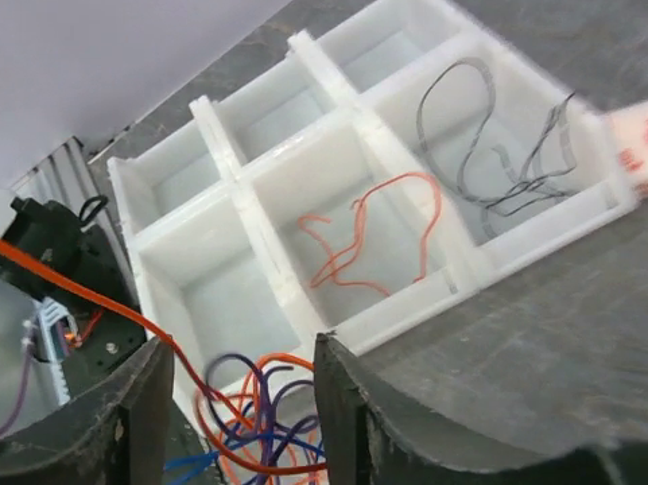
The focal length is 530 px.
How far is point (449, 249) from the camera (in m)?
0.370
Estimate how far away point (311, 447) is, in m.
0.396
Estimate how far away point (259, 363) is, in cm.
43.0
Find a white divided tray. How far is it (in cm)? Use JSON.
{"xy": [373, 101], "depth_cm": 44.0}
